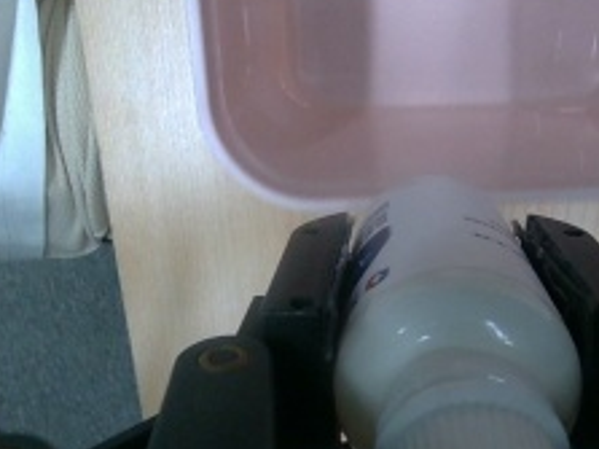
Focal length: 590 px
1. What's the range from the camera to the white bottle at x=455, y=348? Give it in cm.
6.6 cm.
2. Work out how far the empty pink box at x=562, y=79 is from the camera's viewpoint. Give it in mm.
239 mm.
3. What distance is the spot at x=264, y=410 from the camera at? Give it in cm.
6.2 cm.
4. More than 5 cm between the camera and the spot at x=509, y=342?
Yep.
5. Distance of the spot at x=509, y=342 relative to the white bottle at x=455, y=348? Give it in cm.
0.7 cm.
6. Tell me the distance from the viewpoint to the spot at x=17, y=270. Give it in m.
0.968 m.
